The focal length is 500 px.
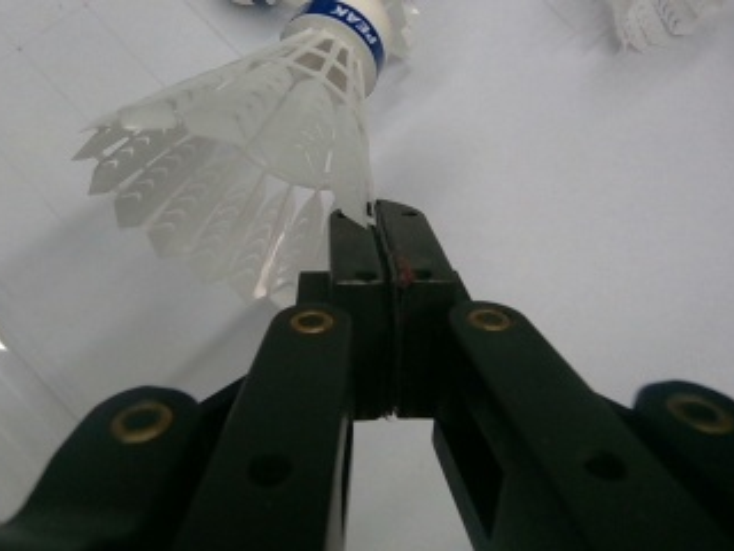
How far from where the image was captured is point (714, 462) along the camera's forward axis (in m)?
0.057

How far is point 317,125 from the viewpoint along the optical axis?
5.41 inches

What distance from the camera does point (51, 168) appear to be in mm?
196

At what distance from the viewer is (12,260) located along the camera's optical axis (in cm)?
17.7

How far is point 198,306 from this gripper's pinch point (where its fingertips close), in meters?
0.117

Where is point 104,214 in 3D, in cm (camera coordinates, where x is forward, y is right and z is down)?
(19.8, -10.7, -2.5)

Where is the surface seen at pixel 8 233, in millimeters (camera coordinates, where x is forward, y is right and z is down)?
(180, -135, -16)

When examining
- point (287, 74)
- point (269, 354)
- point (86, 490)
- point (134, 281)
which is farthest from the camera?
point (134, 281)

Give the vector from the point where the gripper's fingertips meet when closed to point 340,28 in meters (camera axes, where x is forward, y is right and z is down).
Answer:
(0.042, -0.008, -0.070)

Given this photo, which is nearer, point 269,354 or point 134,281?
point 269,354

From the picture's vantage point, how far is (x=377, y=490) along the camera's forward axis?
7.88 inches

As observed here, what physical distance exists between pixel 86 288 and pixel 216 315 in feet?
0.163

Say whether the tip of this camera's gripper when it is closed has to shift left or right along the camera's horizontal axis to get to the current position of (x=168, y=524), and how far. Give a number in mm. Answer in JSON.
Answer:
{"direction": "left", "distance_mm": 22}

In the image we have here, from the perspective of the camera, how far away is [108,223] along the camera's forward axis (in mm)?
198

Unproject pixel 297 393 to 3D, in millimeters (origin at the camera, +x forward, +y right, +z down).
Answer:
(64, -9, 15)

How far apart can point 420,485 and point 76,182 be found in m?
0.190

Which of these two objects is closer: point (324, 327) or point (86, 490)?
point (86, 490)

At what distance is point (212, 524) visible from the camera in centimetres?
4.6

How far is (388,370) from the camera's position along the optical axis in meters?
0.091

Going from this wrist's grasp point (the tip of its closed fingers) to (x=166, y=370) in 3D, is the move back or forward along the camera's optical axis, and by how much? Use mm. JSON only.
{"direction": "forward", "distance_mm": 77}

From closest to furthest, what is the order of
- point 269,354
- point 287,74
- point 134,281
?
point 269,354, point 287,74, point 134,281

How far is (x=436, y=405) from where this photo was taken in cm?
9.1

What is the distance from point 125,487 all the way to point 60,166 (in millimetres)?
190

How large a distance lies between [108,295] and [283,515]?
0.167 metres

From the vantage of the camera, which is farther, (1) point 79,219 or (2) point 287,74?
(1) point 79,219
